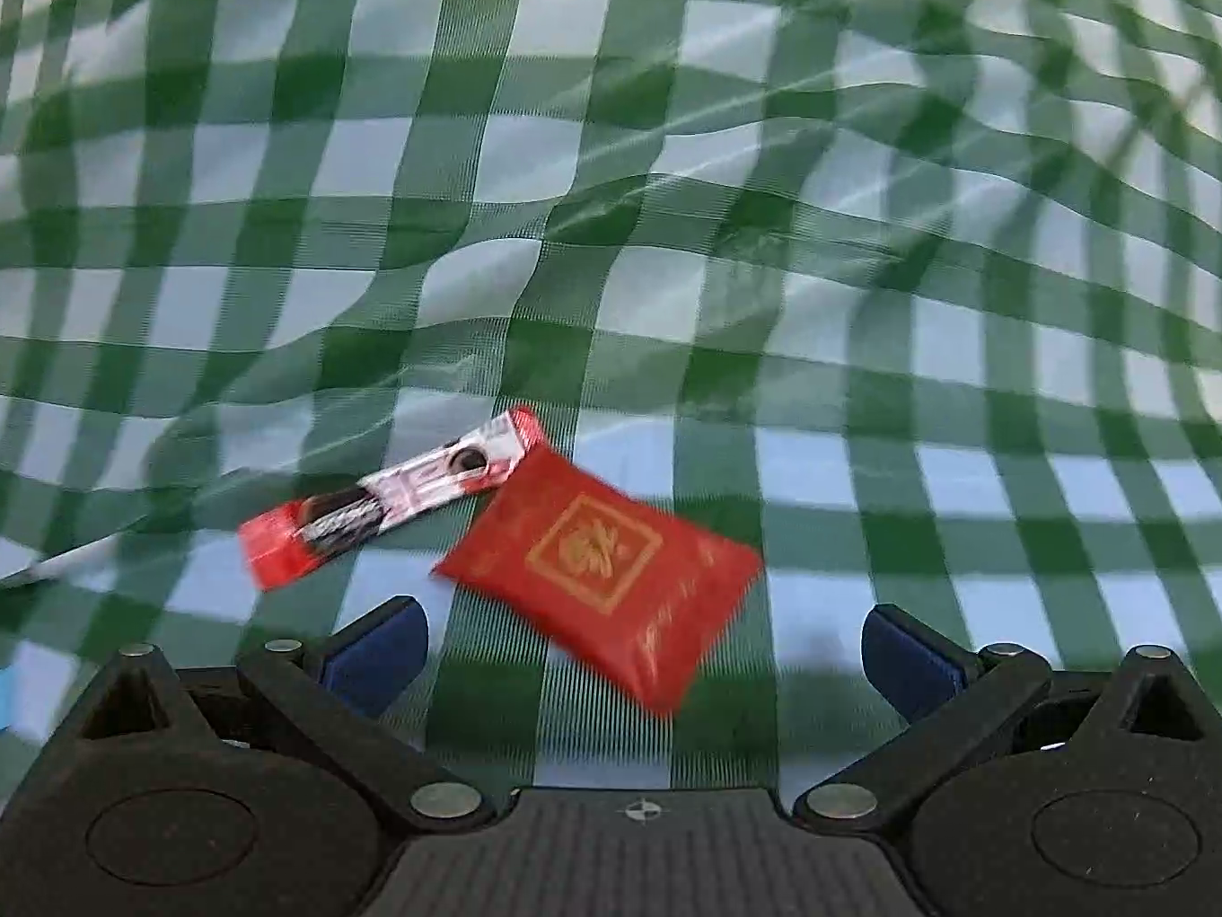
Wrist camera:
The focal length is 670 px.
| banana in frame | No. |
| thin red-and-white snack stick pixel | (x=397, y=507) |
